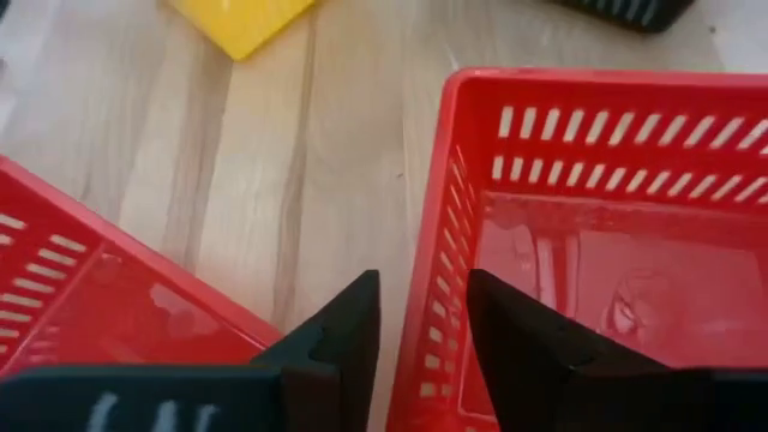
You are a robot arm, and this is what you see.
planar TCP move to the yellow basket seen at (x=238, y=23) (centimeters; positive means left and up)	[+8.3, +7.9]
wrist-cam vertical offset from the gripper's centerline to the red basket seen at (x=598, y=190) (centimeters; use signs: + is up)	+1.4
the red basket seen at (x=598, y=190) lateral side relative to the gripper	right
remaining stroke from fingertips to the red basket seen at (x=598, y=190) (centimeters)	4.6
remaining stroke from fingertips to the yellow basket seen at (x=238, y=23) (centimeters)	11.7
